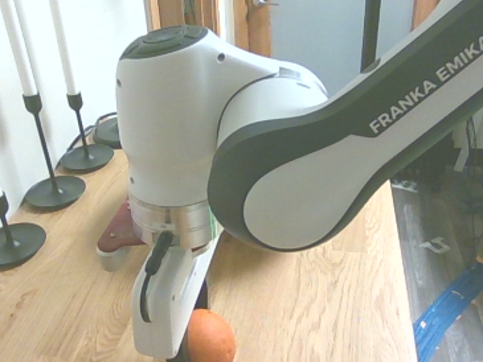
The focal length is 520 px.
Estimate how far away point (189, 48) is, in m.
0.37
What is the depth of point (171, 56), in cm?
37.1
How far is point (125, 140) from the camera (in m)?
0.42
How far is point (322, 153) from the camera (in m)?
0.31
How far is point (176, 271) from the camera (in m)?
0.43
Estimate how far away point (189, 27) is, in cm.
40.4
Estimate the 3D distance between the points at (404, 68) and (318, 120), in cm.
5.7
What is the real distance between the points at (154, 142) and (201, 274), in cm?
17.3
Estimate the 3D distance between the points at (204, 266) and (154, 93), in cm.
21.1
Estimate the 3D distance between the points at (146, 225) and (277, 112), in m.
0.17
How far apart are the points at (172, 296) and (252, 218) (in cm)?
12.7
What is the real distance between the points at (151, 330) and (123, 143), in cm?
15.4
